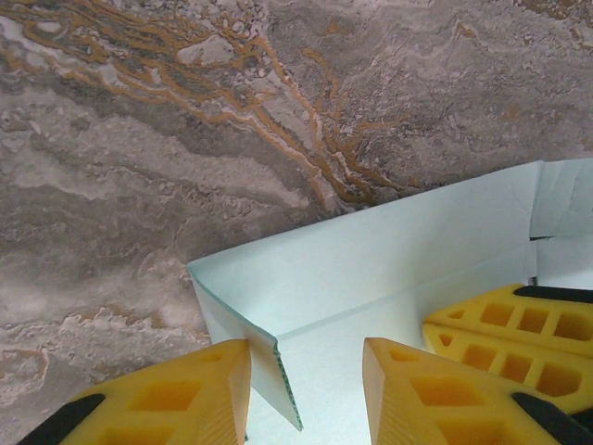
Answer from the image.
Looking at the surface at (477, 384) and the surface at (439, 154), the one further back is the surface at (439, 154).
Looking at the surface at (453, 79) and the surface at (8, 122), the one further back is the surface at (453, 79).
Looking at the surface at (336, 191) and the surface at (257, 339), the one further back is the surface at (336, 191).
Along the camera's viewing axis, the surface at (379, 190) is 13.7cm out.
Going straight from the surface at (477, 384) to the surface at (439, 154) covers 9.8cm.
